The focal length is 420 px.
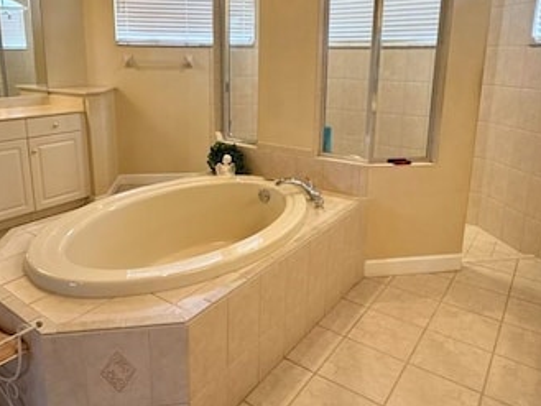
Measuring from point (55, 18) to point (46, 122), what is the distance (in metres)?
0.98

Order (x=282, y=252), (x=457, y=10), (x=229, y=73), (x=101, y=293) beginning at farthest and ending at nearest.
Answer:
(x=229, y=73) > (x=457, y=10) > (x=282, y=252) > (x=101, y=293)

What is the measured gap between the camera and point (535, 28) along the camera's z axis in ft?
8.37

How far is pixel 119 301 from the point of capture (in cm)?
138

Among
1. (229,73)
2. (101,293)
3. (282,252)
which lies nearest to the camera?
(101,293)

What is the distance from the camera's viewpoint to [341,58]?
2.42 meters

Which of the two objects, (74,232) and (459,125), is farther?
(459,125)

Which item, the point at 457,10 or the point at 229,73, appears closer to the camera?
the point at 457,10

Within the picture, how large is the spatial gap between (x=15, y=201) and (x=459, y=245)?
2962 mm

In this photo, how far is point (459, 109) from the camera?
230 cm

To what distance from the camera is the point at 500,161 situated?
9.74 ft

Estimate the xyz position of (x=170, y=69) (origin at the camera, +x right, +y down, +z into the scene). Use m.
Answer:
(-0.93, -1.25, 3.74)

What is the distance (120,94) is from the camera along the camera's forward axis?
12.3 ft

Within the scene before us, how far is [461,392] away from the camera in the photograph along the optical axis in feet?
5.87

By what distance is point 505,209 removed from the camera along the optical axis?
3.00m

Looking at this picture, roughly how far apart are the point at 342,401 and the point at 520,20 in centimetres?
251

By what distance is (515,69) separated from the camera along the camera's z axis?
272 cm

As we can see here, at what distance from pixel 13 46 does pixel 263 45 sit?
82.5 inches

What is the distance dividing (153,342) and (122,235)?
93 cm

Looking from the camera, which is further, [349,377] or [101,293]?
[349,377]

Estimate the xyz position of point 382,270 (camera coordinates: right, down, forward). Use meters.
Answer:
(0.65, 0.37, 2.58)

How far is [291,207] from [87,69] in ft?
8.60

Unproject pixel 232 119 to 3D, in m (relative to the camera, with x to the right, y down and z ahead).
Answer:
(-0.27, -0.61, 2.90)
